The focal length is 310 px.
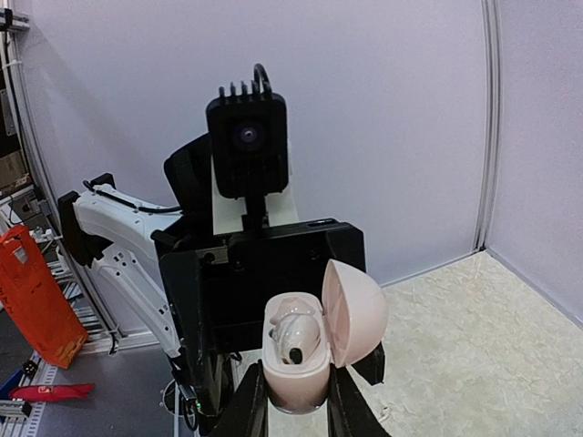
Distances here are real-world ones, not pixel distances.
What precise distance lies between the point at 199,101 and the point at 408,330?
23.55 inches

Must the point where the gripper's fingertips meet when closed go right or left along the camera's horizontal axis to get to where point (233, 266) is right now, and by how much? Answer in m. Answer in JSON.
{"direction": "left", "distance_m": 0.032}

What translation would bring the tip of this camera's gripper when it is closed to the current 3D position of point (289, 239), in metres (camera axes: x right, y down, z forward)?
(-0.003, -0.041, 0.067)

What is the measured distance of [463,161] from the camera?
2.261 ft

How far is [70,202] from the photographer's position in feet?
1.136

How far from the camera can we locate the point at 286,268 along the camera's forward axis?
16.5 cm

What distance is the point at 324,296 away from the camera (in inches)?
3.88

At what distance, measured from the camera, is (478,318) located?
56.1 centimetres

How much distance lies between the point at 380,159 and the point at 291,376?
0.608 meters

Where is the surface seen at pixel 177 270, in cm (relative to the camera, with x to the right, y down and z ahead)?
(-5.4, 2.5, 13.7)

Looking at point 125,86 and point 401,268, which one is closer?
point 125,86

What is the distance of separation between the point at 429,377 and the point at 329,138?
0.486 meters

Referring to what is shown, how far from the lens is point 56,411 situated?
17.11 inches

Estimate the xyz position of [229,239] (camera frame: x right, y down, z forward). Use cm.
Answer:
(-3.5, 1.2, 16.7)

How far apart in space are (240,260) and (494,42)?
0.778 m

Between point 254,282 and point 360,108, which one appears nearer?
point 254,282

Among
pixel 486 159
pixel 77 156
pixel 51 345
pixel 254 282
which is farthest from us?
pixel 486 159

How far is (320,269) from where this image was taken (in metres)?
0.168

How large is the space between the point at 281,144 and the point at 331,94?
1.507ft

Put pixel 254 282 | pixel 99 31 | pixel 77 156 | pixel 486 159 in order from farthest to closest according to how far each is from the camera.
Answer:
1. pixel 486 159
2. pixel 77 156
3. pixel 99 31
4. pixel 254 282

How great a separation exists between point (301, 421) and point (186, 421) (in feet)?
0.664

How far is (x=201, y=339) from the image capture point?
4.20 inches

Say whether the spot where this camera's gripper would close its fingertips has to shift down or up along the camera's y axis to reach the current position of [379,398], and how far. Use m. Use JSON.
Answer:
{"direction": "down", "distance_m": 0.254}

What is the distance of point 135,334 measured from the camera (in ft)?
2.146

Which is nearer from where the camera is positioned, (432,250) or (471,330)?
(471,330)

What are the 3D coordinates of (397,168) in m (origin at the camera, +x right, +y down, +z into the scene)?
(0.230, -0.106, 0.651)

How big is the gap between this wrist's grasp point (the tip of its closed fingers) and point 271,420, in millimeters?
454
